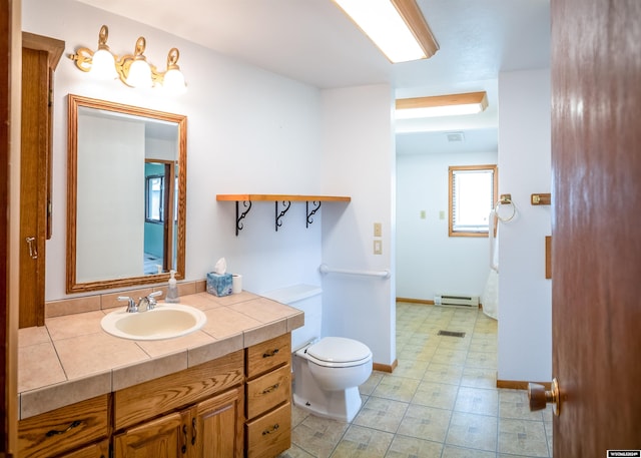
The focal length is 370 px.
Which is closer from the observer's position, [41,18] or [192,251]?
[41,18]

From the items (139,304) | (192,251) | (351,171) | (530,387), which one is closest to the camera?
(530,387)

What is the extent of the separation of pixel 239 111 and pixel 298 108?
0.60m

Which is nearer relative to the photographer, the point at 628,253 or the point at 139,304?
the point at 628,253

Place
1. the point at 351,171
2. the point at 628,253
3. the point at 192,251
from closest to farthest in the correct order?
the point at 628,253 → the point at 192,251 → the point at 351,171

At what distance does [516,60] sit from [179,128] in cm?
214

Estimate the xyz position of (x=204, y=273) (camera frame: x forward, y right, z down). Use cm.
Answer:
(220, -69, 26)

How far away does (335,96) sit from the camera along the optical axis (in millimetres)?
3012

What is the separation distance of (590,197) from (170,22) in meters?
2.05

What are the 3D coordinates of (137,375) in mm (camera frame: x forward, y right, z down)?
(1242, -619, 495)

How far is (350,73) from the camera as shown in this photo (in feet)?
8.66

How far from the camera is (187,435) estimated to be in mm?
1418

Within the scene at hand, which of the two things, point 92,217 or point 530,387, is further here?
point 92,217

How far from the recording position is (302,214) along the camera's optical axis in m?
2.91

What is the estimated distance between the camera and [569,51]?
683mm

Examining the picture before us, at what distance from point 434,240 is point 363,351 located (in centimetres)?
301

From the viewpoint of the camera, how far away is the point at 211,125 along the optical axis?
7.31 feet

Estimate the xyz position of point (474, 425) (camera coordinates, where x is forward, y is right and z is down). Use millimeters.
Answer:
(2201, 922, 1178)

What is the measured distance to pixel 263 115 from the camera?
2.56 meters

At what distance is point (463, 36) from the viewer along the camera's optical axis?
204 cm

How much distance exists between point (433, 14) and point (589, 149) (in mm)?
1539

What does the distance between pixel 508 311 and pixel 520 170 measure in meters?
1.00

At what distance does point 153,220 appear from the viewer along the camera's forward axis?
198 centimetres
